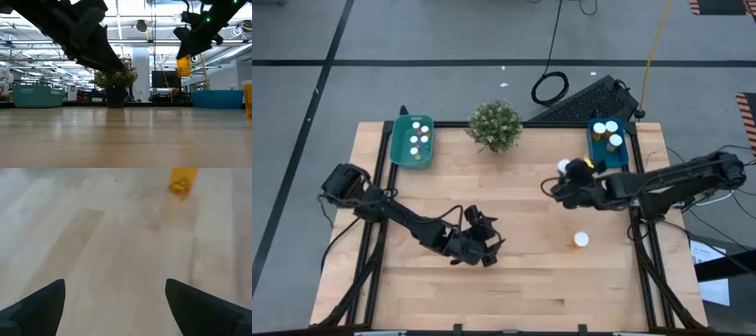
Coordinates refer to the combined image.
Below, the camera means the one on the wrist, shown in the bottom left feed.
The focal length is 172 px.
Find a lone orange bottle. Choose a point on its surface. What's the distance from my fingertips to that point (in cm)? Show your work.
Where the fingertips would meet: at (116, 287), depth ≈ 11.0 cm
Lone orange bottle: at (184, 176), depth ≈ 26.7 cm
Ahead = object depth - fingertip depth = 26.7 - 11.0 = 15.7 cm
Right of the fingertips ≈ 12.1 cm
Down from the fingertips ≈ -14.7 cm
Straight-line distance = √(ahead² + right² + down²) = √(15.7² + 12.1² + (-14.7)²) = 24.7 cm
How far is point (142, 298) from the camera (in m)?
0.192
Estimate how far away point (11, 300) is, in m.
0.212
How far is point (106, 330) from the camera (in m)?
0.177
